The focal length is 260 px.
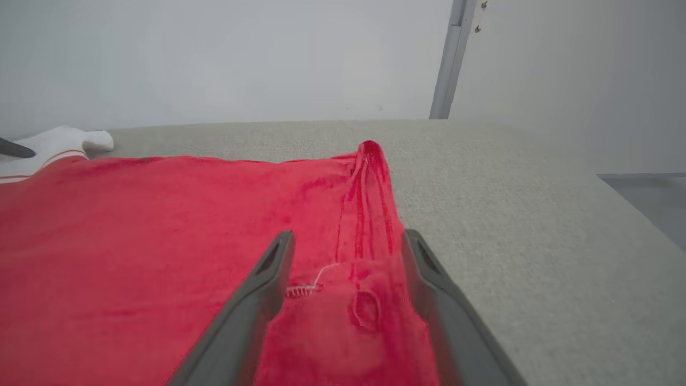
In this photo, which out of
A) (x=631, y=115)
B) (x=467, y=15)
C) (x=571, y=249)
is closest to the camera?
(x=571, y=249)

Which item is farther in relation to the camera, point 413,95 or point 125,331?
point 413,95

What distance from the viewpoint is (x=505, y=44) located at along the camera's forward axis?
1.595 ft

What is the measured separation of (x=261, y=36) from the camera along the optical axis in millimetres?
428

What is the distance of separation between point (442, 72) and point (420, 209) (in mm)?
394

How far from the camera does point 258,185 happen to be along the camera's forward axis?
8.61 inches

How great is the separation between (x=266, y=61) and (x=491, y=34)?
0.409 metres

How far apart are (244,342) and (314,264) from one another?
0.094 m

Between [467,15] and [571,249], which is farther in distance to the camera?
[467,15]

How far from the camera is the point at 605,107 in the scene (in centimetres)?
60.0

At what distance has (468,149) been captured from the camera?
0.294 metres

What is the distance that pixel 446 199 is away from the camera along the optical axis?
22.1cm

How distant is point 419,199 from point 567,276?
0.358 feet

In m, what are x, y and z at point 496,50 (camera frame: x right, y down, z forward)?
(0.292, -0.267, 0.492)

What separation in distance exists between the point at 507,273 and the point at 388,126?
226 mm

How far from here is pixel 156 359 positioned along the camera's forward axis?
123mm

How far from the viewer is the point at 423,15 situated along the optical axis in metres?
0.430

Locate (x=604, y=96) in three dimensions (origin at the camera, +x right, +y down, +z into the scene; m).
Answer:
(0.605, -0.217, 0.581)

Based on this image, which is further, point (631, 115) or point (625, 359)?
point (631, 115)

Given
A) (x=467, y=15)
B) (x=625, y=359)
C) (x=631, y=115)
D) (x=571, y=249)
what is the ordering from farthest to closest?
(x=631, y=115), (x=467, y=15), (x=571, y=249), (x=625, y=359)

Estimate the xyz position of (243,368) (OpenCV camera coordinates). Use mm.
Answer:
(-24, 42, 61)

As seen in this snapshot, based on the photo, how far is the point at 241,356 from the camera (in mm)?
62

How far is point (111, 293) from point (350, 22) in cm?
46.0
